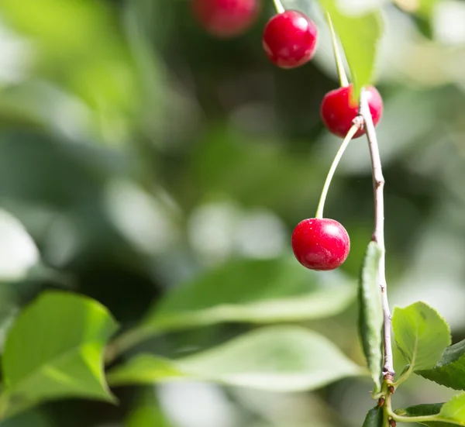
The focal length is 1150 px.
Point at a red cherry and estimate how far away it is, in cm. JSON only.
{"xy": [348, 109], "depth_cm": 31.8}
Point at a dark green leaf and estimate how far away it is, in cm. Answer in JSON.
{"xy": [252, 363], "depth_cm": 39.5}
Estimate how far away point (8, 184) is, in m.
0.51
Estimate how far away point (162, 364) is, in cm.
38.3
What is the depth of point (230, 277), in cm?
43.0
